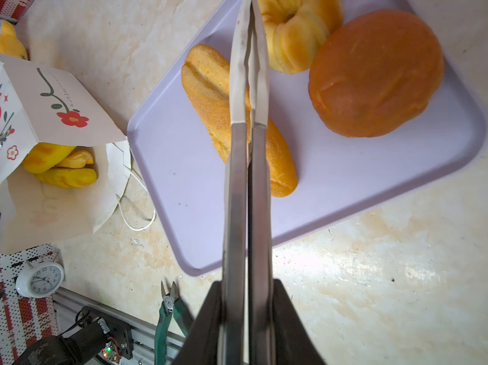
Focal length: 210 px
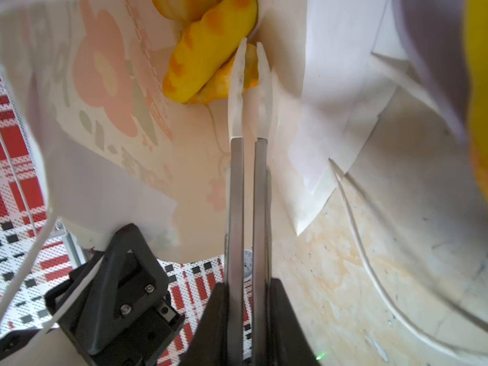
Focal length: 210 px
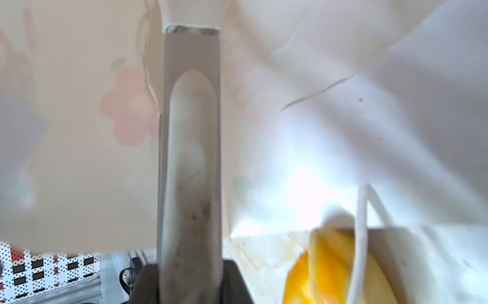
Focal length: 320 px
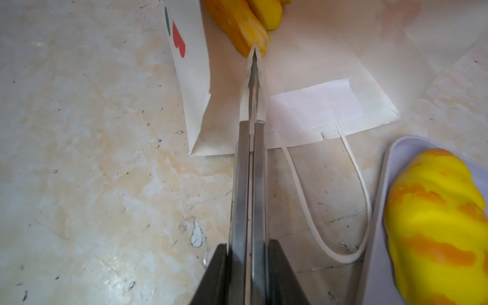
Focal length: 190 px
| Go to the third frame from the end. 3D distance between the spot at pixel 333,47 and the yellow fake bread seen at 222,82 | 4.2 in |
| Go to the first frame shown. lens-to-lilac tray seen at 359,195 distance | 8.1 in |
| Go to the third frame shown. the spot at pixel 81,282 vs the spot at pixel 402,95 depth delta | 21.9 in |
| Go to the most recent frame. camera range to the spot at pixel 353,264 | 5.3 in |
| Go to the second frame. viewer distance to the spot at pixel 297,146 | 7.1 in |
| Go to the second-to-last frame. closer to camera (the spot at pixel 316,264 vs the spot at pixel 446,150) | The spot at pixel 446,150 |
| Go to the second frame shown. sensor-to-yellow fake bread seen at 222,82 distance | 7.4 in |
